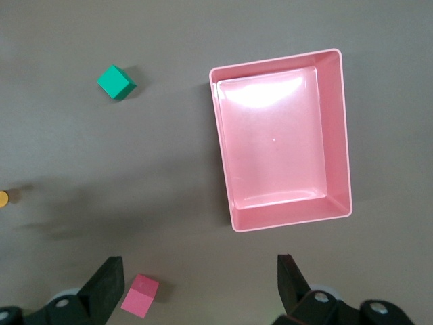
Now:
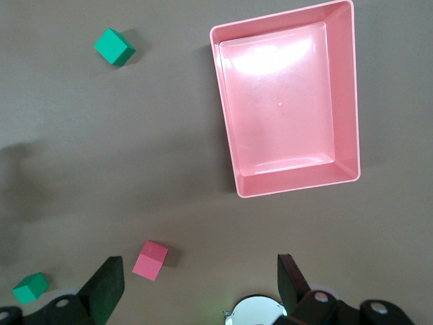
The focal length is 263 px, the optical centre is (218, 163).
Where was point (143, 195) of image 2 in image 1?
[136, 227]
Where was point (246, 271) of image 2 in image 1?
[239, 307]
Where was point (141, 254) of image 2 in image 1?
[131, 288]
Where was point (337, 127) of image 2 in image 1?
[329, 163]
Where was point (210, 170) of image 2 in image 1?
[205, 203]
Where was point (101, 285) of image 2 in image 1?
on the gripper
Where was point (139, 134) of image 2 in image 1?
[135, 165]
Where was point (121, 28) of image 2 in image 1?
[124, 65]
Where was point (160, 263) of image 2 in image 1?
[150, 298]
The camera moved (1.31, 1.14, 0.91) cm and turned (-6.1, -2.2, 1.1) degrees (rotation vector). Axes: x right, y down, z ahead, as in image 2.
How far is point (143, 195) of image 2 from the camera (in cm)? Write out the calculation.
Same point in image 1: (136, 227)
Lens distortion: small
With the camera's turn undone = (136, 227) rotated by (6.1, 2.2, -1.1) degrees = (149, 199)
Parallax in x = 149 - 143 = 6 px, too small to triangulate
Depth by eye ≈ 64.7 cm
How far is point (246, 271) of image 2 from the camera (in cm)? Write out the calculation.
Same point in image 1: (239, 307)
Lens distortion: small
With the camera's turn undone = (239, 307) rotated by (6.1, 2.2, -1.1) degrees = (250, 272)
Parallax in x = 250 - 246 = 4 px, too small to triangulate
Depth by eye ≈ 69.5 cm
